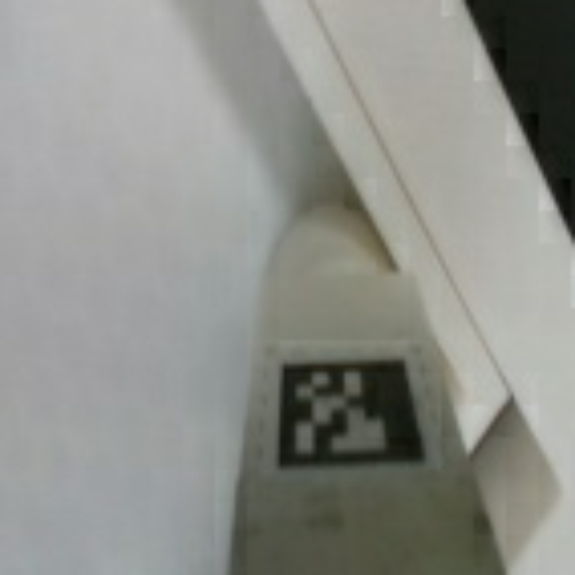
the surface at [176, 289] depth estimate = 6 in.
the surface at [131, 143] observed depth = 6 in.
camera range to the surface at [62, 208] = 6 in.
distance camera to the surface at [572, 180] = 6 in.
more distant: the surface at [479, 330] or the surface at [321, 305] = The surface at [479, 330].
camera depth of the surface at [540, 487] = 6 in.
3D dist the surface at [572, 180] to the surface at [540, 487] = 2 in.
